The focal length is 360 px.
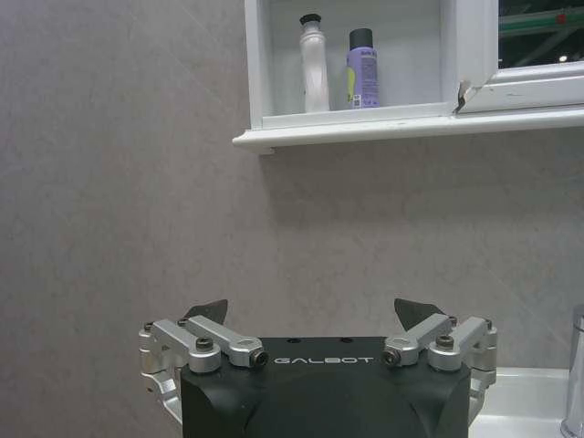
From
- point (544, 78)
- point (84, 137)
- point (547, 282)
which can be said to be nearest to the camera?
point (544, 78)

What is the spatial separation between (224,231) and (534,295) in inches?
19.66

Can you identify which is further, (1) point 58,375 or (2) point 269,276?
(1) point 58,375

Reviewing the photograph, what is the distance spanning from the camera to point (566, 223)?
0.53 m

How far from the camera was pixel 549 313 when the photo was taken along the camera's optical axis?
1.774ft

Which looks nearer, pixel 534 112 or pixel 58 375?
pixel 534 112

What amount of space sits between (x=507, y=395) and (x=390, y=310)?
207mm

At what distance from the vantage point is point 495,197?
21.14 inches

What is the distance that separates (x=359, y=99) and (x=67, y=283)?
0.62 metres

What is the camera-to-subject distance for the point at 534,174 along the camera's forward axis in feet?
1.72

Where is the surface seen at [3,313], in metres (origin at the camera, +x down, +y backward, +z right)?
(0.178, -0.698, -0.574)

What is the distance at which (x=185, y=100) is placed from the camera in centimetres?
60.5

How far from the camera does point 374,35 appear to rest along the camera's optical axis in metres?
0.55

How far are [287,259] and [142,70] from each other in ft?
1.34

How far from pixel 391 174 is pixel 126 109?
0.47m

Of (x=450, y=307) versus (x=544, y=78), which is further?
(x=450, y=307)

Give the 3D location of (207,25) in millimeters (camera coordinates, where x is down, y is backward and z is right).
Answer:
(-328, -587, -143)

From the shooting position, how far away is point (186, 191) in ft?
2.03

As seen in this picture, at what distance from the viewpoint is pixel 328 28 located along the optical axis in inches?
21.94

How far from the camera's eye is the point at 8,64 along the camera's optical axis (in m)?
0.65

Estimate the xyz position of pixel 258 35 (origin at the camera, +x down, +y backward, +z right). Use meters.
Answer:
(-0.259, -0.490, -0.049)

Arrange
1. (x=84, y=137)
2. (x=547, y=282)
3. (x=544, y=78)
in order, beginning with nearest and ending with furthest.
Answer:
1. (x=544, y=78)
2. (x=547, y=282)
3. (x=84, y=137)

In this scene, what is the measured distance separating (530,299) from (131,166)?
69.0cm
